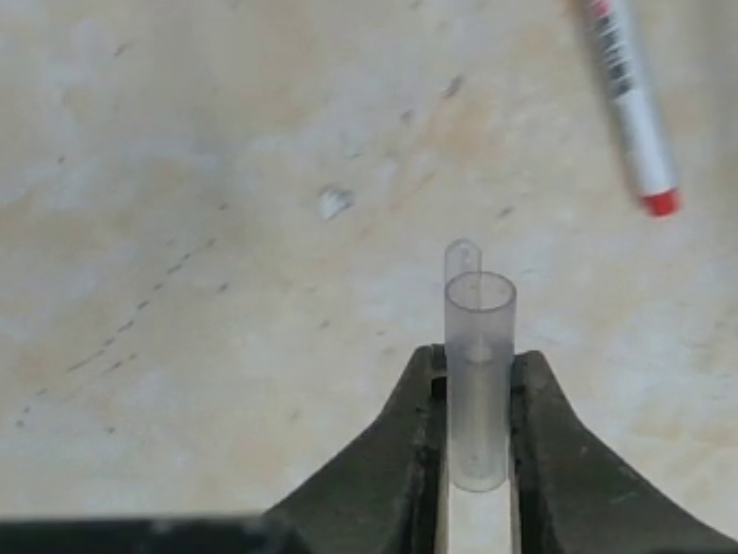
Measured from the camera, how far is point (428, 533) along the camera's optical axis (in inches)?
3.19

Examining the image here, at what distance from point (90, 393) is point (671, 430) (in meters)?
0.17

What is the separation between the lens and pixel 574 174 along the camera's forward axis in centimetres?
23.7

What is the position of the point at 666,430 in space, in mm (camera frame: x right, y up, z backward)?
(97, -50, -269)

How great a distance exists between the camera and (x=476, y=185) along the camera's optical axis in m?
0.23

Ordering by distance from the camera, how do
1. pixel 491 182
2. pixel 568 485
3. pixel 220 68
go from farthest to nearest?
pixel 491 182 > pixel 220 68 > pixel 568 485

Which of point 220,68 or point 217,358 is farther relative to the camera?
point 217,358

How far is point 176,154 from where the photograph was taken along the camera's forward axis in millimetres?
217

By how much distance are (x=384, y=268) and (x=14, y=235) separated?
0.09 meters

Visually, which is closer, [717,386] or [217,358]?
[217,358]

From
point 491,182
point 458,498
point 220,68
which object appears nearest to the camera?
point 220,68

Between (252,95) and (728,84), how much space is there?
0.13 metres

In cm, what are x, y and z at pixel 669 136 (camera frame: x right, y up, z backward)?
(8.7, 4.1, -23.8)

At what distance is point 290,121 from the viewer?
0.720 feet

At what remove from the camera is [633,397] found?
262 mm

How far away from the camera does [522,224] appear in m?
0.24

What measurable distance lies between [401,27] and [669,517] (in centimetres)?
16.6

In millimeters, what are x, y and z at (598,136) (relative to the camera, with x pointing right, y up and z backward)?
(65, 39, -235)

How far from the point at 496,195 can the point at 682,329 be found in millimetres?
77

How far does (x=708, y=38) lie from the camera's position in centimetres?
23.1

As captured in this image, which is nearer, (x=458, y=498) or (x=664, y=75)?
(x=664, y=75)

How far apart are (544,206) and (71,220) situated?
12.3 cm

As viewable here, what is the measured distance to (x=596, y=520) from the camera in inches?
3.02
